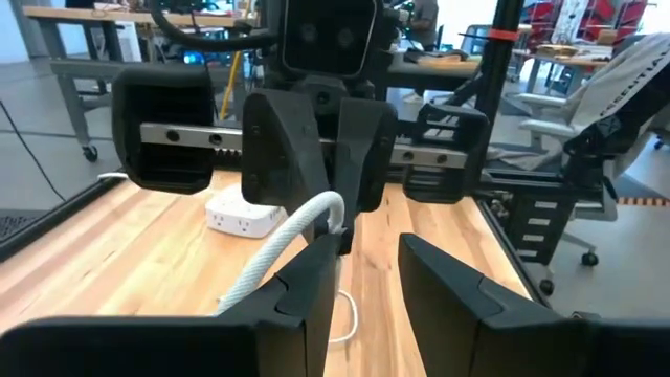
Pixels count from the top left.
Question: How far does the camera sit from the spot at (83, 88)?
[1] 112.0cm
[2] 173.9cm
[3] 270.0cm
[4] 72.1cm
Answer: [3]

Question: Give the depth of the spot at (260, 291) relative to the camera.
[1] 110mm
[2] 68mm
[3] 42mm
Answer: [2]

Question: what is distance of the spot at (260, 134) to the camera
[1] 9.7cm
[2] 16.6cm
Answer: [2]

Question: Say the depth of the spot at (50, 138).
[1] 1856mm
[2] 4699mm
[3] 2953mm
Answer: [3]

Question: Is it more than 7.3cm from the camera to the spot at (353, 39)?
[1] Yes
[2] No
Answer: [1]

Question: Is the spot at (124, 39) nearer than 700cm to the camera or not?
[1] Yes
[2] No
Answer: [1]

